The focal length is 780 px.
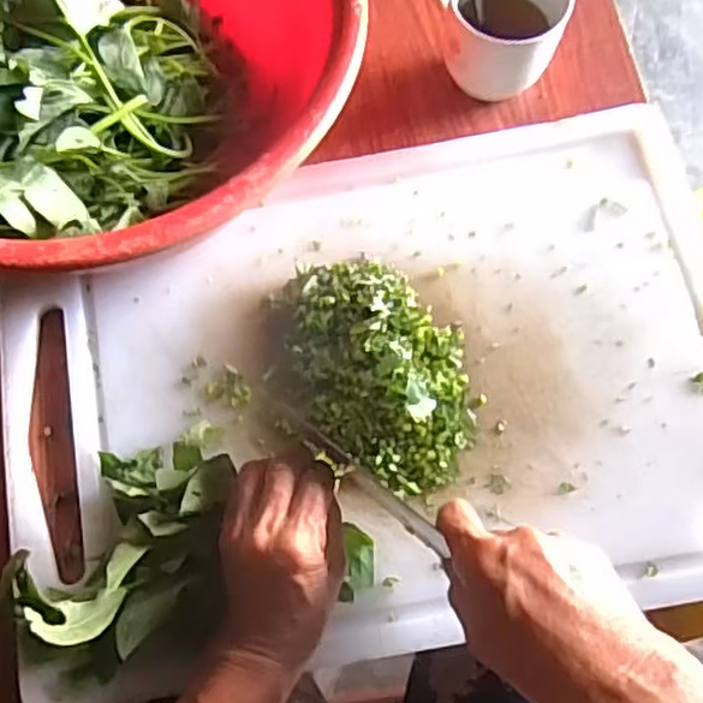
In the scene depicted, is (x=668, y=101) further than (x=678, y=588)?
Yes

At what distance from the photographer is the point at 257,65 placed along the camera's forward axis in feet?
1.912

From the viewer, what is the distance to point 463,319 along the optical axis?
538 mm

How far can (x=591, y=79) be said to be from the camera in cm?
61.4

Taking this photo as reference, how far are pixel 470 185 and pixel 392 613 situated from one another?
11.78 inches

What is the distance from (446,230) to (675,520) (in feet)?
0.790

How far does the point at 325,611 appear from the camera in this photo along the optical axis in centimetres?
42.5

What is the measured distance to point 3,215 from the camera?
420 millimetres

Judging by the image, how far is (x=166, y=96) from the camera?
1.645 ft

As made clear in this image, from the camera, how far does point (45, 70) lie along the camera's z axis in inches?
18.47

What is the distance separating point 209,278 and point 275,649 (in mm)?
250

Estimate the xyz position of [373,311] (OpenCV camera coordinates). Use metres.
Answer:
(0.013, -0.025, 0.499)

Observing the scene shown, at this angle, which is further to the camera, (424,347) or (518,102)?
(518,102)

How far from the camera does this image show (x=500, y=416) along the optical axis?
514mm

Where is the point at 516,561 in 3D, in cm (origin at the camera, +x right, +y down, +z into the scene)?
(7.6, 9.8, 36.8)

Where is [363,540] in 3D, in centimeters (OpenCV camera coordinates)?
(0.7, 11.7, 48.1)

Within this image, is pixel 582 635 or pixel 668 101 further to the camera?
pixel 668 101

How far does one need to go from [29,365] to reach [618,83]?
476 millimetres

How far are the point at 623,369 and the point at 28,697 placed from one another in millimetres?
424

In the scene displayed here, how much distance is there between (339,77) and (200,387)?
0.211 m

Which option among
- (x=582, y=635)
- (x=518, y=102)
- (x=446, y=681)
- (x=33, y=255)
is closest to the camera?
(x=582, y=635)

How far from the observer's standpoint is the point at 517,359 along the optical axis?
0.528 metres

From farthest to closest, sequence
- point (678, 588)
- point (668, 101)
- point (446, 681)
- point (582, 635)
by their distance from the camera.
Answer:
point (668, 101)
point (446, 681)
point (678, 588)
point (582, 635)
